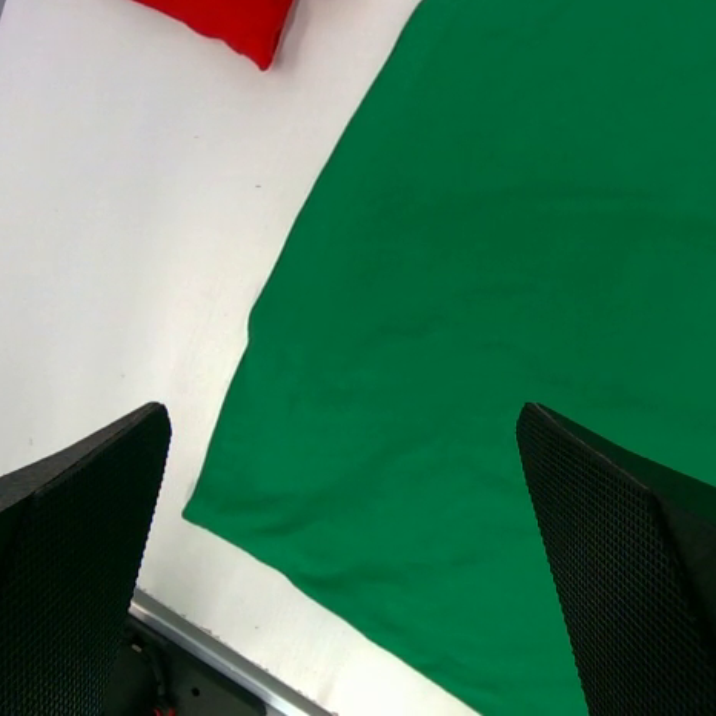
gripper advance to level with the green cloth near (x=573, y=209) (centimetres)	18.7
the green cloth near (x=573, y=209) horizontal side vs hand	right
